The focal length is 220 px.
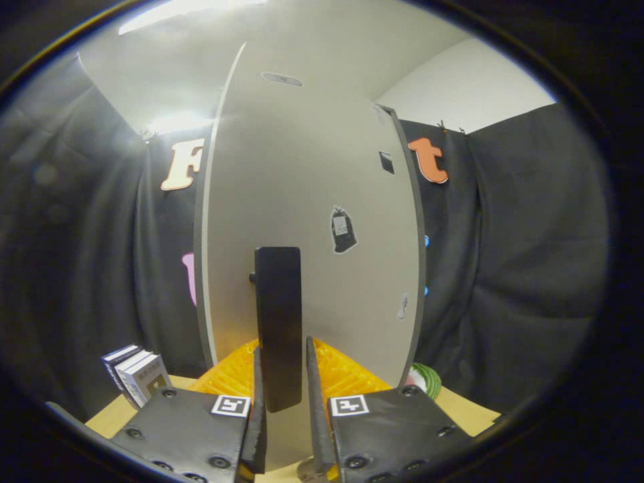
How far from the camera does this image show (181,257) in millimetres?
707

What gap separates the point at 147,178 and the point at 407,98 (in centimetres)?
193.0

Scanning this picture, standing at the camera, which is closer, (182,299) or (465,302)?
(182,299)

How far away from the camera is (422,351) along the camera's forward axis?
2.710ft

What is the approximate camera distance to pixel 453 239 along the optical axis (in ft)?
2.822

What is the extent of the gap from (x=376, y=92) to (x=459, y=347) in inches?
97.77

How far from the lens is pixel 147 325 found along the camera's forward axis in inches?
25.81

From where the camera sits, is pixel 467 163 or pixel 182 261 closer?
pixel 182 261

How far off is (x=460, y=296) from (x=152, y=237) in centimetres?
138.8

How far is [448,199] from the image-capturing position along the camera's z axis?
2.857 feet

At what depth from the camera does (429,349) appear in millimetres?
833

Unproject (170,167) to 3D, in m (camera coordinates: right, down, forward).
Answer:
(-0.653, -0.391, 0.754)

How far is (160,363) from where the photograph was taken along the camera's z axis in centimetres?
40.5

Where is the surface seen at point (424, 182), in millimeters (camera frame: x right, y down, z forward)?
(456, -299, 867)

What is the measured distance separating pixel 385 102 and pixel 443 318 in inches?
81.04

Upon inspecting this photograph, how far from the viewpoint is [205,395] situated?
57 mm

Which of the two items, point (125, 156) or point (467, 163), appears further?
point (467, 163)

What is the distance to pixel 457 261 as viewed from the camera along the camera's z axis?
0.855m

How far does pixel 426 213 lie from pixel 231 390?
948 millimetres

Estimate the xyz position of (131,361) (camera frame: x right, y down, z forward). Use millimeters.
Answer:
(-476, 356, 315)

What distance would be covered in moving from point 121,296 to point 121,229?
1.091 feet
